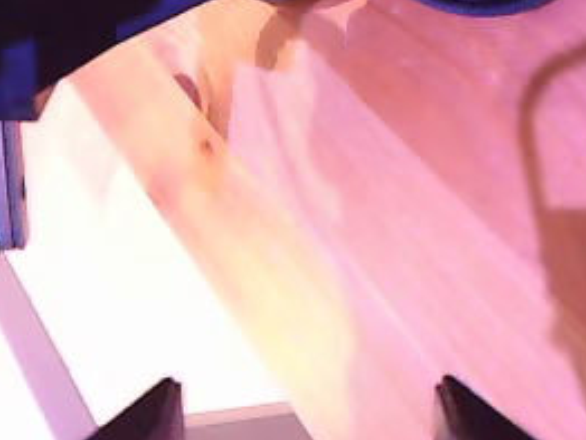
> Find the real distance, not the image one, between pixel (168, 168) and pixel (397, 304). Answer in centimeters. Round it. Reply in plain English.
The distance separating pixel (168, 168) and pixel (397, 304) is roughly 11 centimeters.
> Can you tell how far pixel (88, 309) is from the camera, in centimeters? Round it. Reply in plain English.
The distance between the lens and pixel (88, 309) is 38 centimeters.
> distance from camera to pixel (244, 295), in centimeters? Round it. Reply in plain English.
Pixel (244, 295) is at a depth of 29 centimeters.
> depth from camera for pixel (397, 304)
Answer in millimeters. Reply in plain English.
Pixel (397, 304) has a depth from the camera of 243 millimeters.
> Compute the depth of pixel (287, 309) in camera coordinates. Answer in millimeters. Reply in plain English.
Pixel (287, 309) appears at a camera distance of 278 millimeters.
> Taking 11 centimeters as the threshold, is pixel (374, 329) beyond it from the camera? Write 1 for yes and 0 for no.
1
